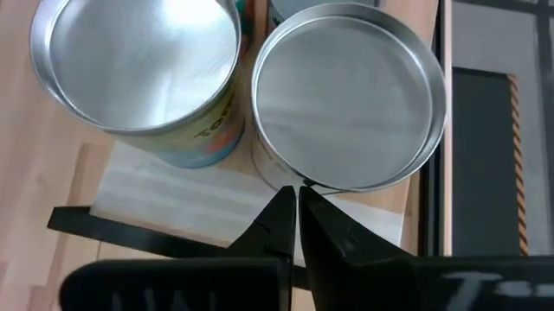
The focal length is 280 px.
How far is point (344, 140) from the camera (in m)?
0.120
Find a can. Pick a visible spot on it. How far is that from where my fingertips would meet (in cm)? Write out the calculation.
Where the fingertips would meet: pixel (302, 203), depth ~ 10.9 cm
Can: pixel (349, 107), depth ~ 12.4 cm
Forward = object depth - fingertip depth = 12.4 - 10.9 = 1.5 cm
Right of the fingertips ~ 2.2 cm
Down from the fingertips ~ -4.0 cm
Total distance = sqrt(forward**2 + right**2 + down**2) = sqrt(1.5**2 + 2.2**2 + (-4.0)**2) = 4.8 cm
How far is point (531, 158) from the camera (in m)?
1.265
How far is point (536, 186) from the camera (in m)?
1.245
